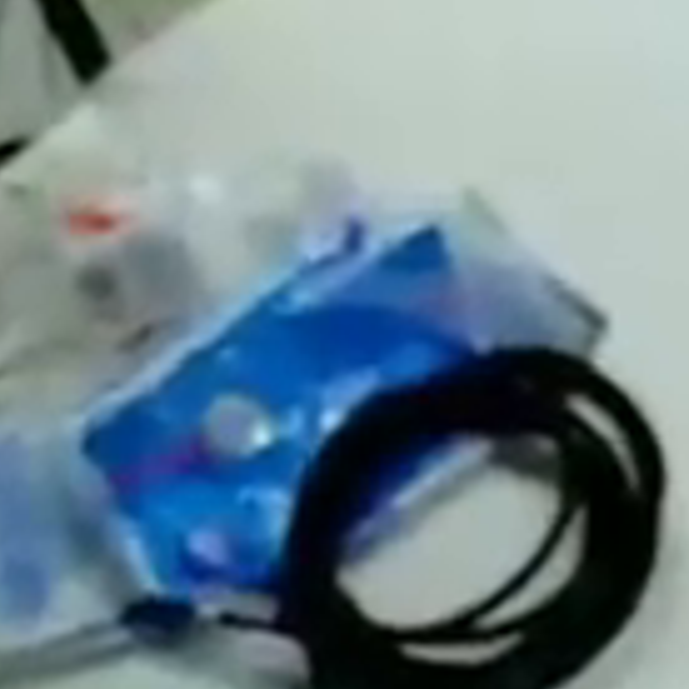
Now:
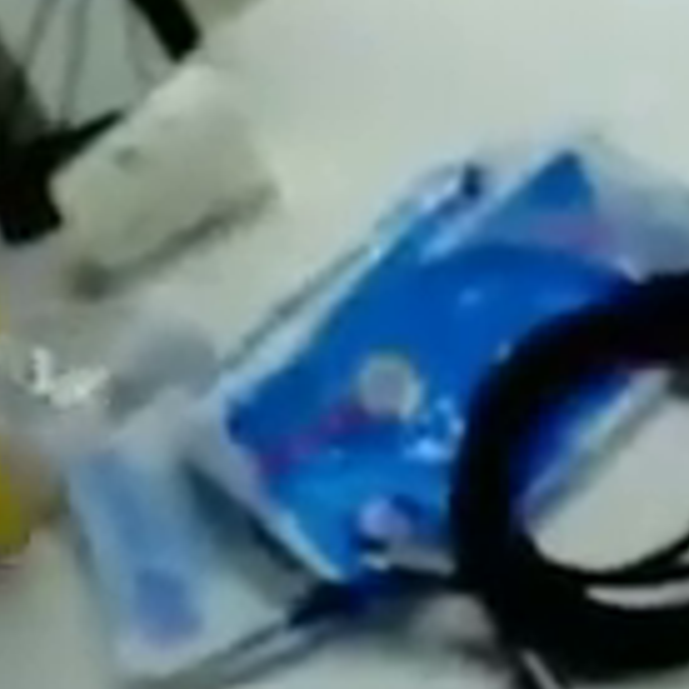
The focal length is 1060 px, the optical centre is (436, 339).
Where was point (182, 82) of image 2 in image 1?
[76, 122]
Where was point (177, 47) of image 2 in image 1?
[84, 69]
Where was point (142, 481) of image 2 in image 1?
[10, 511]
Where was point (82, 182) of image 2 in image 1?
out of view
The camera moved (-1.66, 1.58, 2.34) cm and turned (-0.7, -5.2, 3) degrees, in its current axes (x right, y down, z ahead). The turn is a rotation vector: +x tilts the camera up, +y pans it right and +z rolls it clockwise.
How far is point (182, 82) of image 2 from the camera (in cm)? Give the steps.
Same point in image 1: (76, 122)
Lens distortion: too large to triangulate
Depth by eye ≈ 42.4 cm
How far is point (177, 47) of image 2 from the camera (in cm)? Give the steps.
Same point in image 1: (84, 69)
Lens distortion: too large to triangulate
Depth by eye ≈ 76.8 cm
